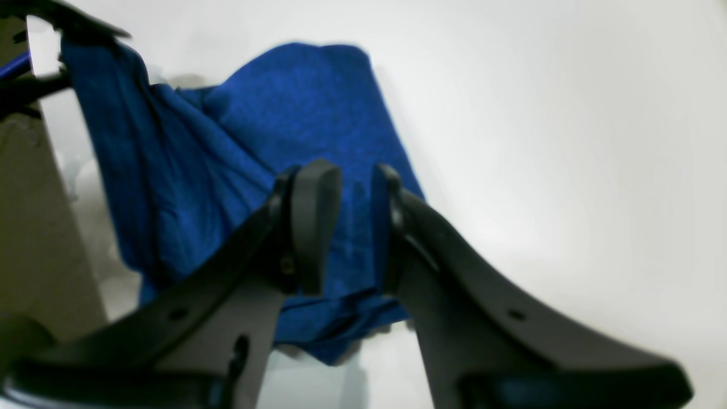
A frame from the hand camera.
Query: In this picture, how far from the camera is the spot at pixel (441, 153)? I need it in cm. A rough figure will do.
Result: Roughly 20 cm from the viewpoint.
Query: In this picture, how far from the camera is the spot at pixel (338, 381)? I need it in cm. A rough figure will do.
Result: Roughly 20 cm from the viewpoint.
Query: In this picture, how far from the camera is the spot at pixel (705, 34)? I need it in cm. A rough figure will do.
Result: Roughly 18 cm from the viewpoint.
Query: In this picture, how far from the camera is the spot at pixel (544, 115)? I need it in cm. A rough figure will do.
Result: Roughly 19 cm from the viewpoint.
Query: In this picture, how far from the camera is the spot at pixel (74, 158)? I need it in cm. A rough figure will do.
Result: Roughly 25 cm from the viewpoint.
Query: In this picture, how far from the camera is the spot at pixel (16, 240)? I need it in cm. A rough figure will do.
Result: Roughly 117 cm from the viewpoint.
